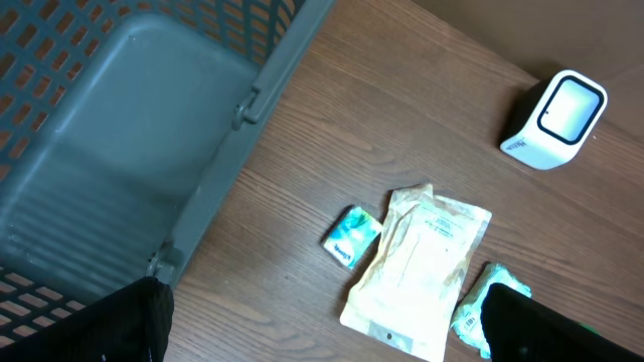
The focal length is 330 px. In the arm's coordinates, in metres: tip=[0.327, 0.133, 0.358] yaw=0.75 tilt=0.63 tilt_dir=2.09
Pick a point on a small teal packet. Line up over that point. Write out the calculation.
Small teal packet: pixel (356, 230)
Spot straight below the gripper: (277, 245)
Offset right in the picture ≈ 0.104 m
Offset up in the picture ≈ 0.022 m
Picture right, in the arm's axes = (cos(yaw), sin(yaw)) = (cos(0.75), sin(0.75)) = (0.732, 0.682)
Picture up, in the arm's axes = (-sin(yaw), cos(yaw)) = (-0.682, 0.732)
Move = offset right × picture right + offset up × picture up = 0.104 × (0.732, 0.682) + 0.022 × (-0.682, 0.732) = (0.061, 0.087) m
Goal = tip + move = (0.327, 0.133) + (0.061, 0.087) = (0.388, 0.220) m
Length of the move = √(0.061² + 0.087²) = 0.106 m
Lined up before moving (within 0.02 m)? 0.106 ≥ 0.02, so no
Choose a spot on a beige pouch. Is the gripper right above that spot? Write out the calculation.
Beige pouch: pixel (404, 296)
Spot straight below the gripper: (277, 245)
Offset right in the picture ≈ 0.169 m
Offset up in the picture ≈ -0.064 m
Picture right, in the arm's axes = (cos(yaw), sin(yaw)) = (cos(0.75), sin(0.75)) = (0.732, 0.682)
Picture up, in the arm's axes = (-sin(yaw), cos(yaw)) = (-0.682, 0.732)
Move = offset right × picture right + offset up × picture up = 0.169 × (0.732, 0.682) + (-0.064) × (-0.682, 0.732) = (0.167, 0.068) m
Goal = tip + move = (0.327, 0.133) + (0.167, 0.068) = (0.494, 0.201) m
Length of the move = √(0.167² + 0.068²) = 0.180 m
Lined up (within 0.02 m)? 0.180 ≥ 0.02, so no
